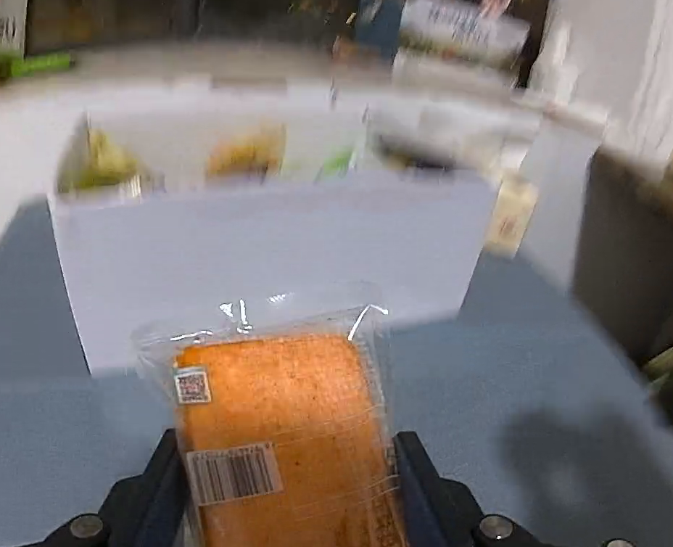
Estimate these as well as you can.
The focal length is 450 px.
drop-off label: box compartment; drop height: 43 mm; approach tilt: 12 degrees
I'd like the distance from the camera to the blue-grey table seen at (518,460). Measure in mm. 246mm from the camera.
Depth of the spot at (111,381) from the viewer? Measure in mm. Its depth is about 245mm.
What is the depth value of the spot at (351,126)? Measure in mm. Depth: 448mm.
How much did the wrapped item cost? I can't tell its price from the photo.
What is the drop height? The drop height is 43 mm.
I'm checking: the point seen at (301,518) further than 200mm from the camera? No
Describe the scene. A dark gripper holds an orange item in clear plastic wrapping, with a barcode and a square code on it. Behind it, a white box with several colorful items inside sits on a blue-grey surface. The background is blurry and cluttered.
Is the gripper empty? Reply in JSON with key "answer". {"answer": "no"}
